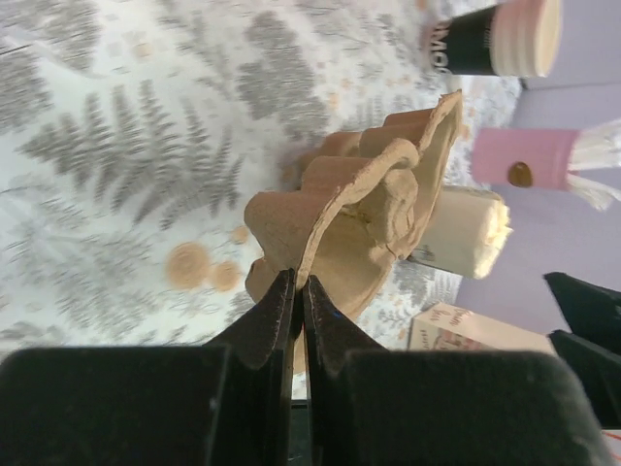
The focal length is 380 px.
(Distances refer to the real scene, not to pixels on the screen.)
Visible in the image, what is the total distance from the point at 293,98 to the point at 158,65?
0.434 feet

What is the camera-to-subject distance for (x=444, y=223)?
20.03 inches

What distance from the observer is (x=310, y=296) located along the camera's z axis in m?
0.114

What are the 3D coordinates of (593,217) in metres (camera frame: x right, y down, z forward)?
(0.570, -0.036, 0.737)

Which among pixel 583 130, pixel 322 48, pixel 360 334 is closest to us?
pixel 360 334

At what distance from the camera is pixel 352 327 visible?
90 millimetres

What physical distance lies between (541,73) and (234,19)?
0.369m

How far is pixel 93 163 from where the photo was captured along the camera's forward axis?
242mm

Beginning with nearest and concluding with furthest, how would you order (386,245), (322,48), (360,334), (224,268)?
(360,334), (386,245), (224,268), (322,48)

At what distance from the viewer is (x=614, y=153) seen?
0.637 m

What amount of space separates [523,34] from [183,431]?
0.515 metres

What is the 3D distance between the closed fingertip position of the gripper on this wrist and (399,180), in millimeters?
81

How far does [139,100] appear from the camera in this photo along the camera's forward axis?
25.5 cm

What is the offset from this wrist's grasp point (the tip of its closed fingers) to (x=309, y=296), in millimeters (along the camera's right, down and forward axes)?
(3, 0, -34)

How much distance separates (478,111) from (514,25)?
0.943 feet

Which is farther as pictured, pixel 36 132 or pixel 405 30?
pixel 405 30

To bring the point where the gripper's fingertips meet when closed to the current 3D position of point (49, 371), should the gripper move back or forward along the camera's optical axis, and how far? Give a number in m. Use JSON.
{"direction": "back", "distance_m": 0.117}

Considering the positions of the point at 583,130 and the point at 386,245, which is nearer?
the point at 386,245

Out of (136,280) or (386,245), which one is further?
(136,280)

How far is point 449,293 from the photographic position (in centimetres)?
76.2

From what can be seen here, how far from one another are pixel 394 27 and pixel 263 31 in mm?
211

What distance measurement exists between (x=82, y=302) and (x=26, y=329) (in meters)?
0.034

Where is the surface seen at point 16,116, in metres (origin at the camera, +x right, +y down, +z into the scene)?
(-0.159, -0.067, 0.209)

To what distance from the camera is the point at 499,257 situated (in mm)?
819

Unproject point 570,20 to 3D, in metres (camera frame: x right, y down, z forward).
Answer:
(0.482, -0.389, 0.679)

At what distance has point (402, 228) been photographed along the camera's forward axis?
0.209 m

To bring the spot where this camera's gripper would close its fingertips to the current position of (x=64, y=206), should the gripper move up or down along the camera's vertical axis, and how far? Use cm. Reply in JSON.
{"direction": "up", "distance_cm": 3.7}
